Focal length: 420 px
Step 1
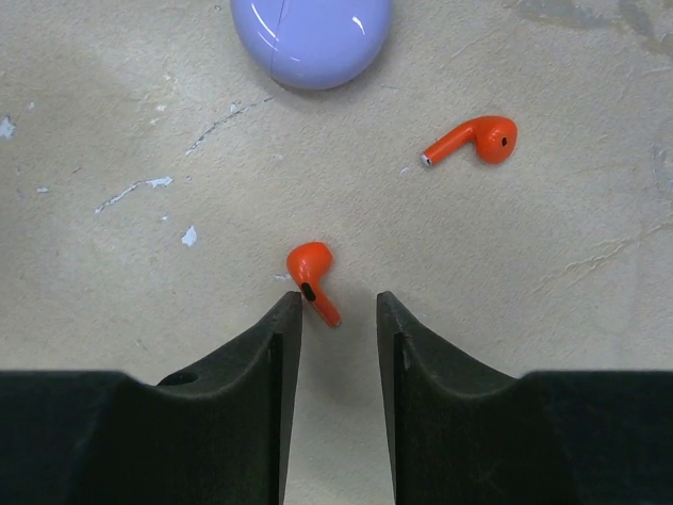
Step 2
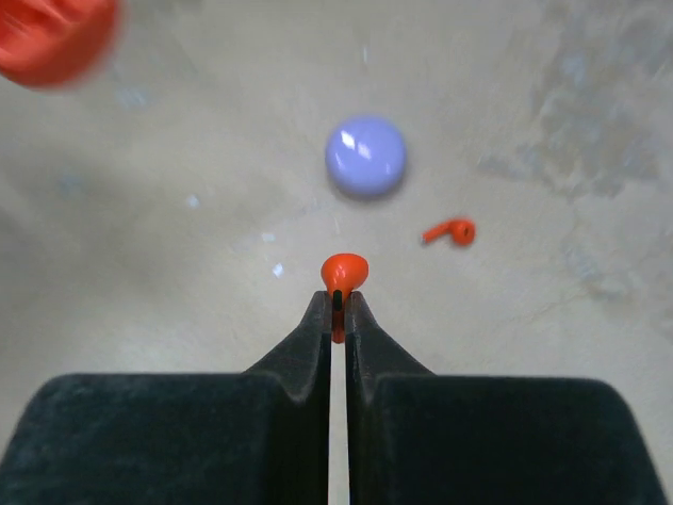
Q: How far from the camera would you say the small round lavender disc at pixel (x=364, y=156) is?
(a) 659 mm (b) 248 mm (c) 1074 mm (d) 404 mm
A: (b) 248 mm
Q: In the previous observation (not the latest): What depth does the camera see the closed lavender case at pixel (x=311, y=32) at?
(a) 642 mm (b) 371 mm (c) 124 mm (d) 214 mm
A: (c) 124 mm
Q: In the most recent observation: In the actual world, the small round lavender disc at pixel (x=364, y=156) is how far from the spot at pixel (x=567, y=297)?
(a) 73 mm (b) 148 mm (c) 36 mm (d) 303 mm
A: (b) 148 mm
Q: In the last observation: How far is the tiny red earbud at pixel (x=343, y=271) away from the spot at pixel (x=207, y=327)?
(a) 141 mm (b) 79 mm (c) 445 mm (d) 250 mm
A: (a) 141 mm
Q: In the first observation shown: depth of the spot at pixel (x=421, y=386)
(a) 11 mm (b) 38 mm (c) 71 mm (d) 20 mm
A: (c) 71 mm
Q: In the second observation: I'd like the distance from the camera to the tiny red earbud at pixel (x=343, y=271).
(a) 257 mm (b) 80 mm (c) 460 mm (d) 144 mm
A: (d) 144 mm
